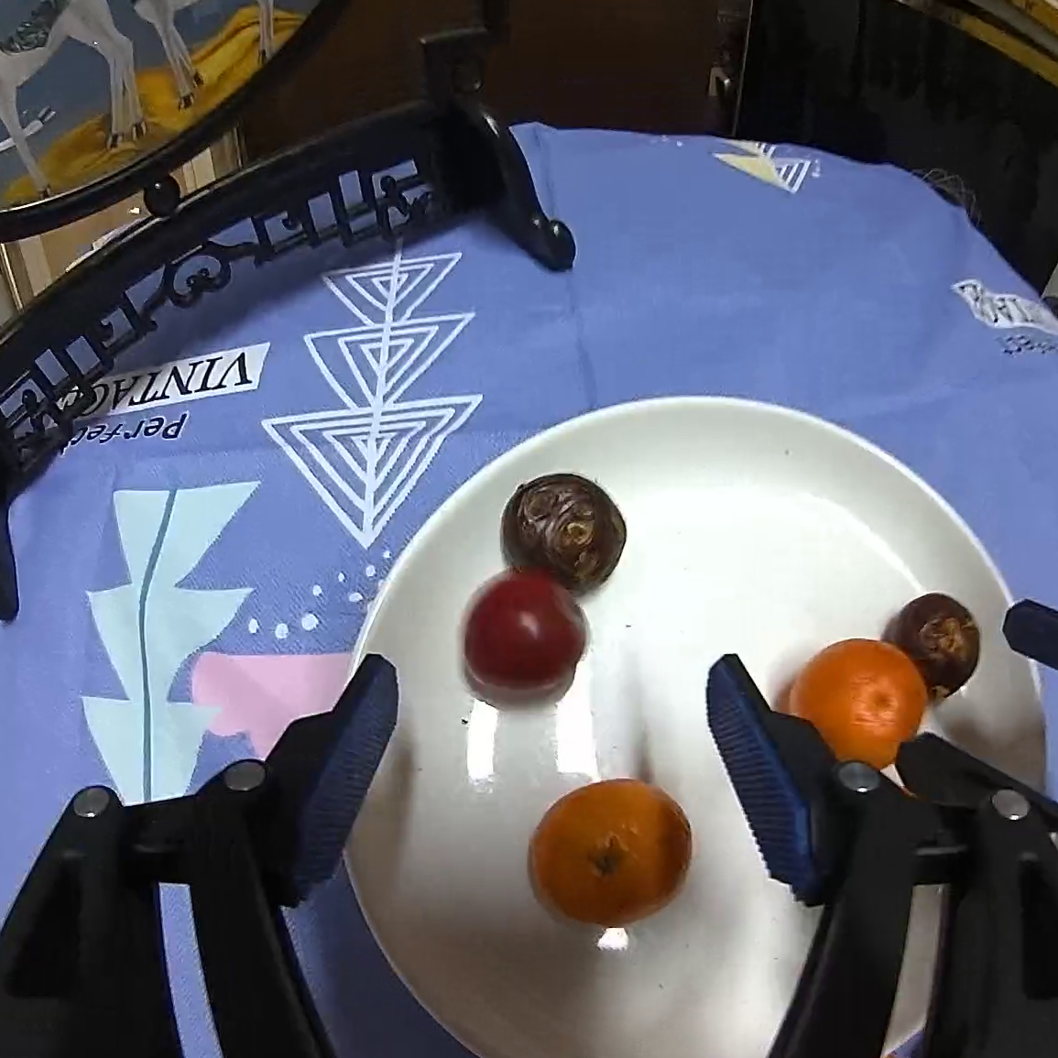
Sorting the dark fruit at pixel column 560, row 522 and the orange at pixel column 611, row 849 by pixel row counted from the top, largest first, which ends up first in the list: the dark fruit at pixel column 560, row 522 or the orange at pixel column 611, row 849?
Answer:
the orange
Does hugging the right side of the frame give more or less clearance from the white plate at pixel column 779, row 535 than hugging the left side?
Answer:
less
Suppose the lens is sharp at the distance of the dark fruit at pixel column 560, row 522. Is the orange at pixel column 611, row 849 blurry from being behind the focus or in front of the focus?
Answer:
in front of the focus
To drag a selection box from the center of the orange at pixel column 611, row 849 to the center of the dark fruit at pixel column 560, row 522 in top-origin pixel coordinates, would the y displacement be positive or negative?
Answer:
negative
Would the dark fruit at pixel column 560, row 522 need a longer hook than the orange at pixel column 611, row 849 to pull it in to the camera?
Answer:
yes
